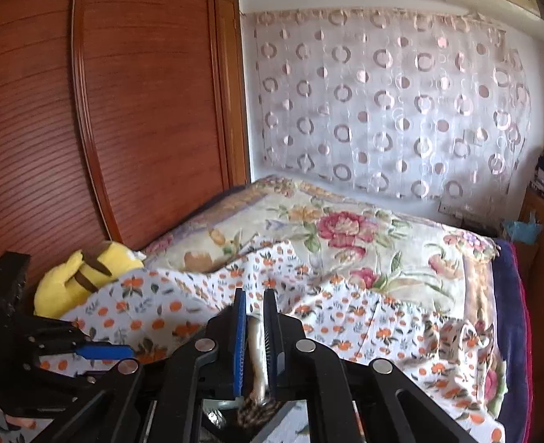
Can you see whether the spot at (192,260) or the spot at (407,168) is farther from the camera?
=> spot at (407,168)
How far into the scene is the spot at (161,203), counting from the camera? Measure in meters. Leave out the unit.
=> 1.01
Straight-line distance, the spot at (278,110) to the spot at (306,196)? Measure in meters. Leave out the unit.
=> 1.10
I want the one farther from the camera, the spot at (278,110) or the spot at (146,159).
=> spot at (278,110)
